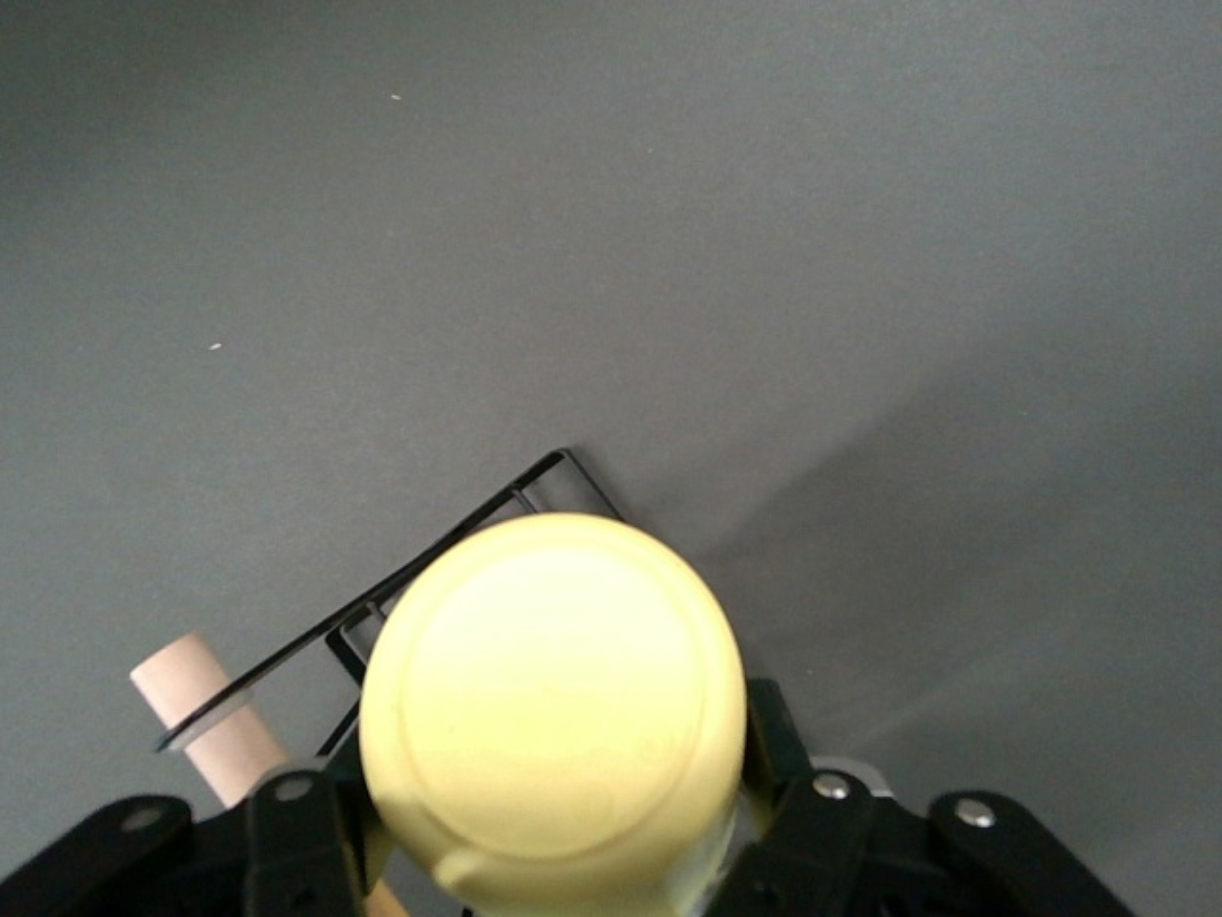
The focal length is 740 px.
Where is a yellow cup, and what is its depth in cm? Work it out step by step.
Location: (554, 698)
Edge pixels: (361, 715), (745, 715)
Span in the image = 745 - 361 = 384 px
Actual span ~ 6.2 cm
Depth = focal length * actual span / span in the image = 740 * 6.2 / 384 = 11.9 cm
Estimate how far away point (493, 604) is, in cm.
12.3
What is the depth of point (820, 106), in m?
0.30
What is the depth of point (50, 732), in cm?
33.7
